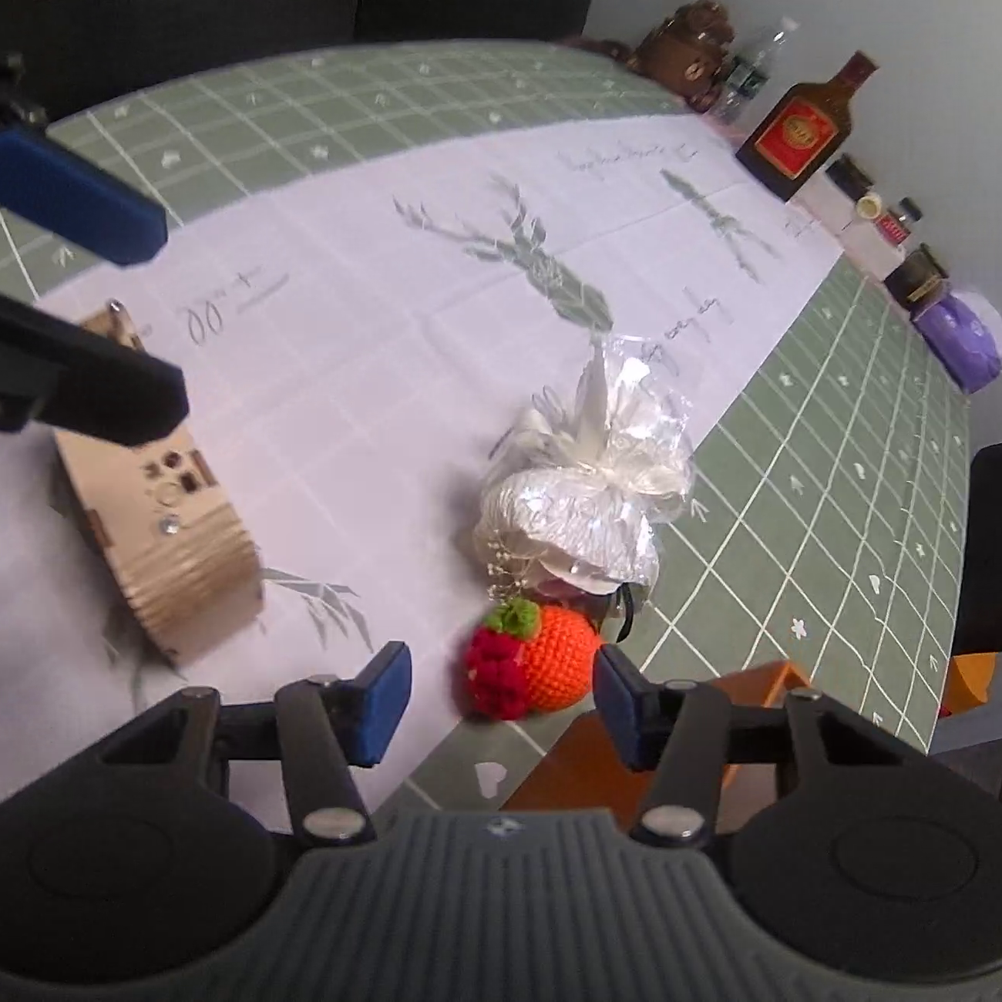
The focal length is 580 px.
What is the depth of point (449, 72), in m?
0.44
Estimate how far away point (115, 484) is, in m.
0.14
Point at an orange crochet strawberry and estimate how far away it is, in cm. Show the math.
Pixel: (529, 659)
Endpoints: (517, 718), (543, 605)
Size in pixels = √((543 − 517)² + (718 − 605)²) = 116 px
True size ≈ 4.4 cm
Distance from the camera = focal length × true size / size in pixels = 580 × 4.4 / 116 = 22.0 cm
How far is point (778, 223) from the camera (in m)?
0.58
